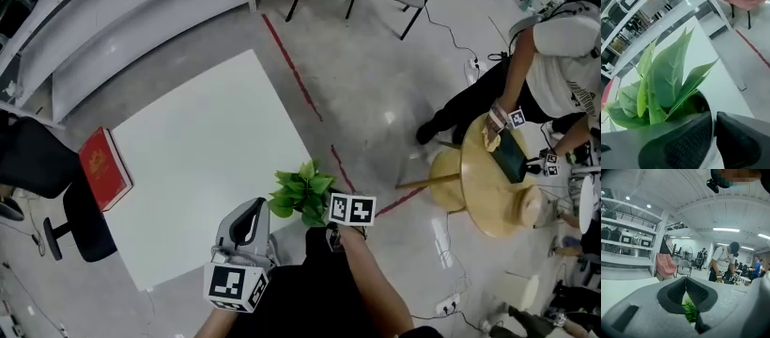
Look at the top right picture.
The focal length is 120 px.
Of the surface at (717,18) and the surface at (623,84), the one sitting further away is the surface at (717,18).
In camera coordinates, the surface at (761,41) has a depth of 39.3 inches.
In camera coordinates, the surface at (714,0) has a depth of 42.7 inches.
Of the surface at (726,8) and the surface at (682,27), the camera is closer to the surface at (682,27).
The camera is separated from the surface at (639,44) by 68.5 inches.
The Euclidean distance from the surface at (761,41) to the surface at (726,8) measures 40.6 inches.
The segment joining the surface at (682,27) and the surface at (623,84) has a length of 20.1 inches.
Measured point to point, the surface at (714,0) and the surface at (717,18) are 18.0 inches apart.
